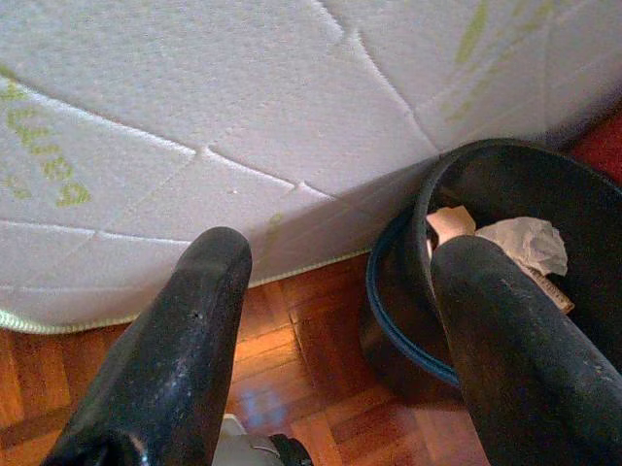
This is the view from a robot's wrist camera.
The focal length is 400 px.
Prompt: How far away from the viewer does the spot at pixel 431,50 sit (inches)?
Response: About 9.0 inches.

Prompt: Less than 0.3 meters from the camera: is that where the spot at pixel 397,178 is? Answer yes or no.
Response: No.

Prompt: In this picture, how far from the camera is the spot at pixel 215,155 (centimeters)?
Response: About 24.0 centimeters.

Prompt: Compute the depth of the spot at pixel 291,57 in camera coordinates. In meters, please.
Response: About 0.191 meters.

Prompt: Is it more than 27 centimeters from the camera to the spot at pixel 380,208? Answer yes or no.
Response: Yes.

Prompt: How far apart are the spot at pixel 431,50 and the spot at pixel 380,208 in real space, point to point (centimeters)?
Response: About 25.6 centimeters.

